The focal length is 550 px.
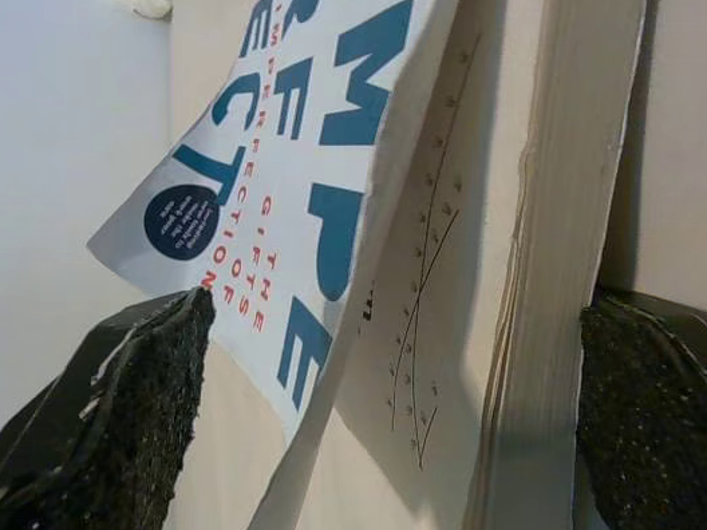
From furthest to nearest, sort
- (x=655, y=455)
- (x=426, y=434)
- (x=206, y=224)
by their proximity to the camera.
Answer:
(x=206, y=224)
(x=426, y=434)
(x=655, y=455)

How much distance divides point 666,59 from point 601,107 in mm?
13

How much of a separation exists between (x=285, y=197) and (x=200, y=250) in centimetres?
7.0

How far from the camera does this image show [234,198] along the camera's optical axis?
20.1 centimetres

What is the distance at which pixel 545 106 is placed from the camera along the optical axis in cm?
8.3

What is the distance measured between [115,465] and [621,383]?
6.9 centimetres

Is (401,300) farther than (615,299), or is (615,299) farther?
(401,300)

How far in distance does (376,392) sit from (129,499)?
0.241ft

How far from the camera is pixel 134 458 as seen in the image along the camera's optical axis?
7.1 centimetres

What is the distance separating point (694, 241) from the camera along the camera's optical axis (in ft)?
0.28

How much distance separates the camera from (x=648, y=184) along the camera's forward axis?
0.09 metres

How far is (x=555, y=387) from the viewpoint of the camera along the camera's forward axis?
9.4cm

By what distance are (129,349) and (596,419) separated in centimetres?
7.0

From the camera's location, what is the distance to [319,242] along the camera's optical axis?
127 mm

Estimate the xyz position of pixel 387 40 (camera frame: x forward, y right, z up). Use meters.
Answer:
(0.106, 0.007, 0.044)

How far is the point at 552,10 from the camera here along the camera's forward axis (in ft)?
0.26

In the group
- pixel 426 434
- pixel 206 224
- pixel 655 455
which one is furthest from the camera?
pixel 206 224

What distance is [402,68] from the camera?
0.09m

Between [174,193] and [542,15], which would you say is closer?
[542,15]

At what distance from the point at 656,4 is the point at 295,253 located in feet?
0.30

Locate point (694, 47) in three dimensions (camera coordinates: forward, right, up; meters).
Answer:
(0.082, 0.050, 0.032)

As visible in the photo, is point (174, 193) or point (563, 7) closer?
point (563, 7)

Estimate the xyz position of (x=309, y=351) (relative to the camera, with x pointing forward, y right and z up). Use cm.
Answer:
(12.4, -1.0, -1.9)
